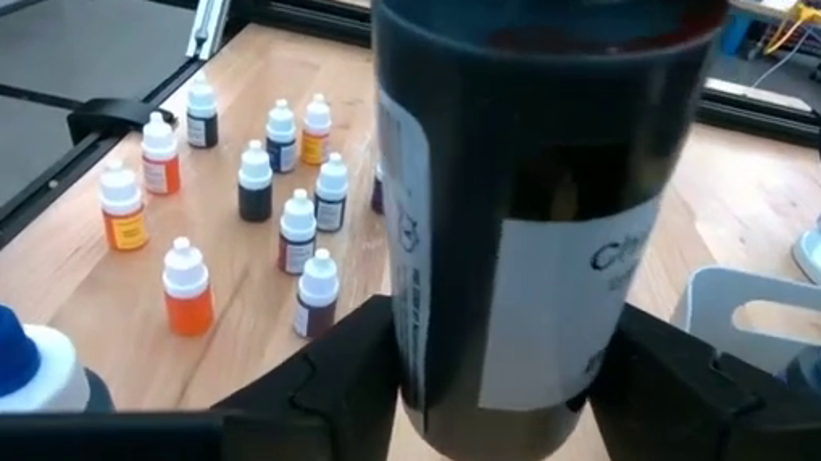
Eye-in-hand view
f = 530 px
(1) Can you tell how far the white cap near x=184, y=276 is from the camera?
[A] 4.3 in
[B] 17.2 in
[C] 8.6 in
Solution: C
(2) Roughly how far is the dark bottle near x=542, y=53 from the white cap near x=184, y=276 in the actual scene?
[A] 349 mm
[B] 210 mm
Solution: B
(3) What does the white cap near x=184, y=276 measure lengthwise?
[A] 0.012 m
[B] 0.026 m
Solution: B
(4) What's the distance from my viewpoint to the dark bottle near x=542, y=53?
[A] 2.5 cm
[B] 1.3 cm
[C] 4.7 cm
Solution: C
